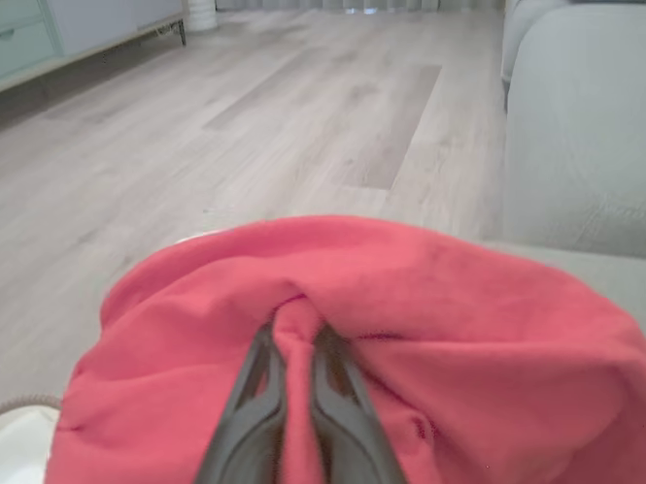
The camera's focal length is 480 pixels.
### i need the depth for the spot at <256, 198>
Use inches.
Roughly 49.1 inches.

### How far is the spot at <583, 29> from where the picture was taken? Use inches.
The spot at <583, 29> sits about 41.3 inches away.

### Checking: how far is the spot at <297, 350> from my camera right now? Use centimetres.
That's 8.4 centimetres.

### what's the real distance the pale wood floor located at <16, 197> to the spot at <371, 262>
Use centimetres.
They're about 151.4 centimetres apart.

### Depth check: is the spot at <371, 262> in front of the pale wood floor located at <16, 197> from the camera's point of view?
Yep

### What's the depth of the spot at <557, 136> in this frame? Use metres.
The camera is 0.674 metres from the spot at <557, 136>.

